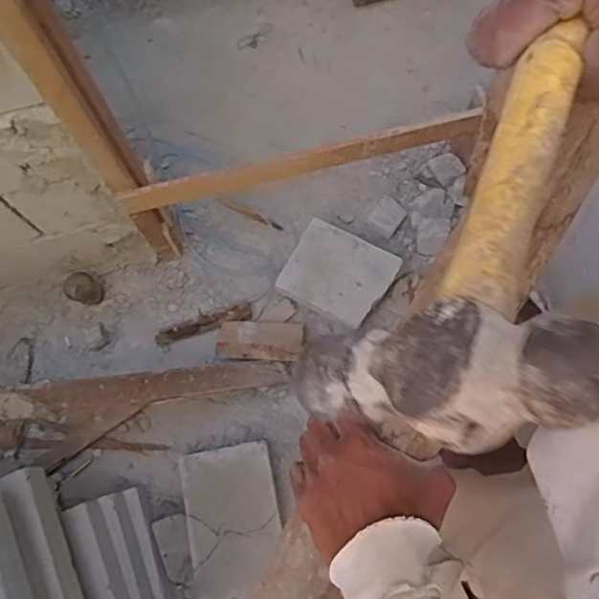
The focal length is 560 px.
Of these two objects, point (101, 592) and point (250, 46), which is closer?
point (101, 592)

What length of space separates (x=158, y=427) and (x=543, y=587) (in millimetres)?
991

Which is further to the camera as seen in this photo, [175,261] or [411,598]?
[175,261]

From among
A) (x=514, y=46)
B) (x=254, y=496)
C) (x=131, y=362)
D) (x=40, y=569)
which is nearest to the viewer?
(x=514, y=46)

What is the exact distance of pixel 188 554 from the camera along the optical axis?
1.226m

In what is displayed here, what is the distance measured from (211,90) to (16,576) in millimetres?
1329

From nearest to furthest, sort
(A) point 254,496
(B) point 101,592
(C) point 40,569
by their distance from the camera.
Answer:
(C) point 40,569 < (B) point 101,592 < (A) point 254,496

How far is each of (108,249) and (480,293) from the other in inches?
50.99

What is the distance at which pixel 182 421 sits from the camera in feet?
4.408

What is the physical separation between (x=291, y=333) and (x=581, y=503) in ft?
3.095

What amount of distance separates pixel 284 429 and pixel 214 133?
34.81 inches

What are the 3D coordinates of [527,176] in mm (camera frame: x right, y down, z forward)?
(70, -37, 172)

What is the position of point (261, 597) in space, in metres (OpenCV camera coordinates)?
(-0.033, 0.264, 0.499)

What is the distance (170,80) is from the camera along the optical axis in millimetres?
1656

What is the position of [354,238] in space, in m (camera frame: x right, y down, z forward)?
(0.134, -0.148, 1.377)

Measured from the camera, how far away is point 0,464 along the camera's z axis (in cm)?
135.8

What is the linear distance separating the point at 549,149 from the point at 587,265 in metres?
1.068

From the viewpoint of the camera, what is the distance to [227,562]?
1177 millimetres

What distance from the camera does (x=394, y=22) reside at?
1.650 m

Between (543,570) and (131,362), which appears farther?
(131,362)

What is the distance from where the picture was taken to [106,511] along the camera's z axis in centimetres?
116.4

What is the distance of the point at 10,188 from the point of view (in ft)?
3.337

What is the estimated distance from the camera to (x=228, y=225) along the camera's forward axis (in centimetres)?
148.3
